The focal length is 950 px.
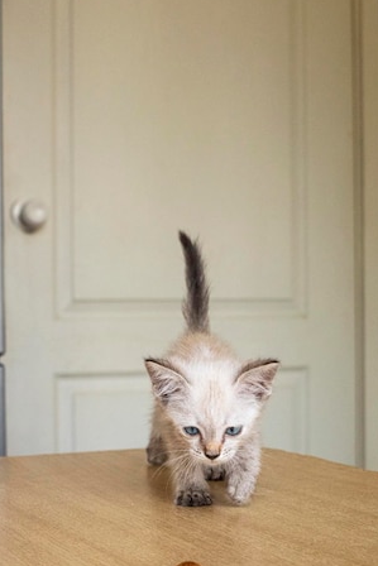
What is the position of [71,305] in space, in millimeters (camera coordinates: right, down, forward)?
(-255, 48, 2060)

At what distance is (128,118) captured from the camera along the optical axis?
6.95ft

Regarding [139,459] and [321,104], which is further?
[321,104]

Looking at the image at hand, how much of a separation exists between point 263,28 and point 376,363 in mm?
850

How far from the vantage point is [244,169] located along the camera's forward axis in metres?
2.25

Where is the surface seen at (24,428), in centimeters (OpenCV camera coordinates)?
(-35, 31, 200)

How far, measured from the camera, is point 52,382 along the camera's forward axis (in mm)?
2036

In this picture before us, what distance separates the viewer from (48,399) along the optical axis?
6.67ft

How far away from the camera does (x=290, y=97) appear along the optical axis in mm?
2321

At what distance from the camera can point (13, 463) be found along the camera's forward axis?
1128mm

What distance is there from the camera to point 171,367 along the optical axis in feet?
3.16

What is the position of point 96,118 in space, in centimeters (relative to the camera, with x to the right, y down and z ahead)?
(-20, -36, 209)

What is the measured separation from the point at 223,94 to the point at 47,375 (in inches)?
30.3

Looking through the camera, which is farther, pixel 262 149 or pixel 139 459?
pixel 262 149

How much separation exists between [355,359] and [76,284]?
2.44ft

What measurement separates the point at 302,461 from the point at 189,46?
131 cm

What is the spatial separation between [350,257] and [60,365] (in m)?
0.79

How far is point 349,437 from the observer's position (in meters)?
2.34

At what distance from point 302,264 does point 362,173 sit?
28cm

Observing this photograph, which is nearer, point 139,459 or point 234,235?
point 139,459

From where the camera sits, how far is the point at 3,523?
77cm
